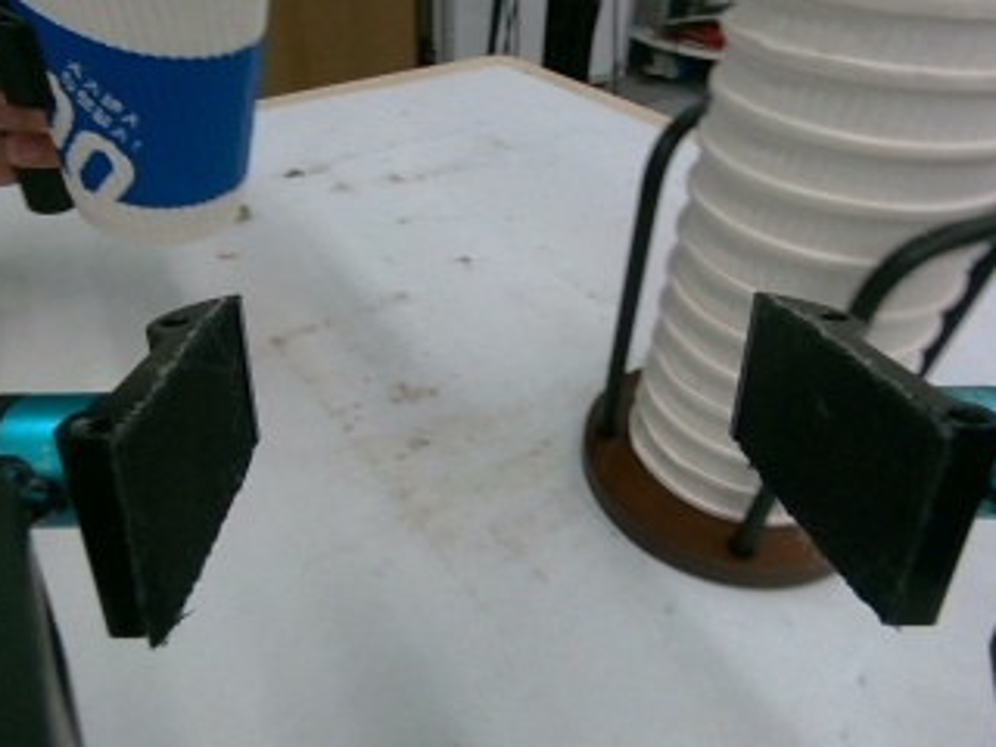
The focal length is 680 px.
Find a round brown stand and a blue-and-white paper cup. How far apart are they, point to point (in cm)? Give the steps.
Round brown stand: at (683, 536), depth ≈ 22.3 cm
Blue-and-white paper cup: at (150, 63), depth ≈ 18.4 cm
Gap in the image plane ≈ 21.2 cm
Depth gap = 22.3 - 18.4 = 3.9 cm
Distance = √(gap in the image plane² + depth gap²) = √(21.2² + 3.9²) = 21.6 cm
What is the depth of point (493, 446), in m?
0.270
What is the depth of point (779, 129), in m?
0.157
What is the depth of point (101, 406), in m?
0.077
